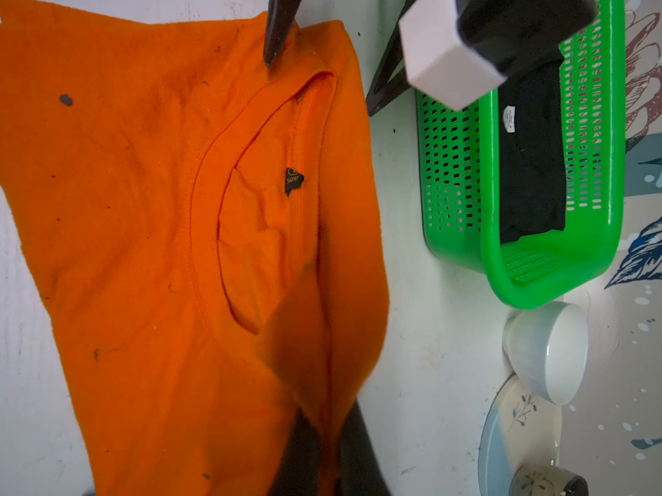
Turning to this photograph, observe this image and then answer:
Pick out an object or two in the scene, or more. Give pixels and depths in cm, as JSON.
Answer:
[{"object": "black folded t-shirt", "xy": [530, 180], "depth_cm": 33.4}, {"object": "orange t-shirt", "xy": [135, 206], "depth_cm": 16.4}, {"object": "white bowl", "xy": [548, 352], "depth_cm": 33.4}, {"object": "green basket", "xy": [552, 279], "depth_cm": 27.5}]

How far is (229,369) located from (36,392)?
0.332 feet

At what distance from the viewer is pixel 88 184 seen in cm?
15.2

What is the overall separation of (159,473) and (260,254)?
13.7 cm

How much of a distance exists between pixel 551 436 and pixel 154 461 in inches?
23.42

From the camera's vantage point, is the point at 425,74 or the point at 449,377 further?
the point at 449,377

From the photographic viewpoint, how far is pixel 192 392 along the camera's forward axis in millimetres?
175

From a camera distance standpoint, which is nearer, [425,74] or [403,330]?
[425,74]

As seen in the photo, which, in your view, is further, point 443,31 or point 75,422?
point 75,422

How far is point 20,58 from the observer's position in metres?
0.138

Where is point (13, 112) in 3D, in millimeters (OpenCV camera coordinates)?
(-163, -65, 138)

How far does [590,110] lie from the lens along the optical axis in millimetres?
332

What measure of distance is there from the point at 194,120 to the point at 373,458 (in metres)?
0.197

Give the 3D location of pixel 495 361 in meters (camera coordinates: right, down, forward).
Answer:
(0.226, 0.147, 0.390)

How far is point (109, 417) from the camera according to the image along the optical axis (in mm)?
159

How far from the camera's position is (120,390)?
0.161 metres

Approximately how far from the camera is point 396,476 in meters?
0.303

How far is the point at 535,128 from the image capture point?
341 mm
